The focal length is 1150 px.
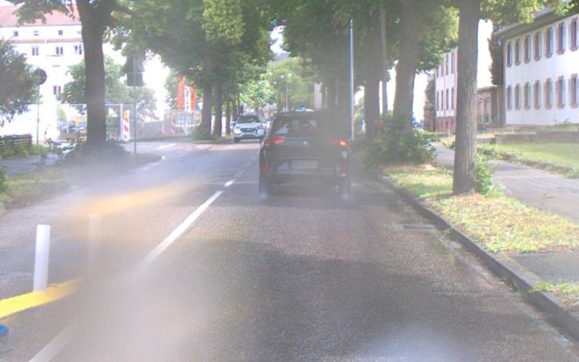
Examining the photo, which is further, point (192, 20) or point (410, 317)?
point (192, 20)

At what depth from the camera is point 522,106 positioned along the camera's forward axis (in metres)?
76.8

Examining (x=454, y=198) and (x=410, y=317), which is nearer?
(x=410, y=317)

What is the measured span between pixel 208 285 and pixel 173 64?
60.2 m

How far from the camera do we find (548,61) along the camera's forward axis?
6856 cm

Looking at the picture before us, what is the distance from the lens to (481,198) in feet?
58.6

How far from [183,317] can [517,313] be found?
8.31 ft

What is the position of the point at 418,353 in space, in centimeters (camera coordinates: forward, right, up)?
(734, 81, -104)

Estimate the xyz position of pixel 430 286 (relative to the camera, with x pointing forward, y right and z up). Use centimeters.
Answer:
(1014, 124, -88)

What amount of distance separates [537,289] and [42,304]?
4114 mm

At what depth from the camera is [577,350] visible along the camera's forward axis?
24.6 feet

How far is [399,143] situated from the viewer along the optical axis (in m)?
29.2

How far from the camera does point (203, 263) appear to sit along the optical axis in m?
11.4

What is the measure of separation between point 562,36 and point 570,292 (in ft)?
194

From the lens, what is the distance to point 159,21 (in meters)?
66.7

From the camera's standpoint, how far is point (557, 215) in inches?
585

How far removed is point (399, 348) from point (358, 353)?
0.91 feet

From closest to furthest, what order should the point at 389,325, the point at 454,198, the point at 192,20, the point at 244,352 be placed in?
the point at 244,352, the point at 389,325, the point at 454,198, the point at 192,20

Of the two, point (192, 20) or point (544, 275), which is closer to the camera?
point (544, 275)

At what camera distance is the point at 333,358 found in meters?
7.24

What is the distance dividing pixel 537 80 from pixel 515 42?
7201 mm

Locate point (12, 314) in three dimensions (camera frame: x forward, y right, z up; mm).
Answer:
(7608, -1795, -822)

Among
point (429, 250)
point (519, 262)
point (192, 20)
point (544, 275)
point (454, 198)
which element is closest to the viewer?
point (544, 275)
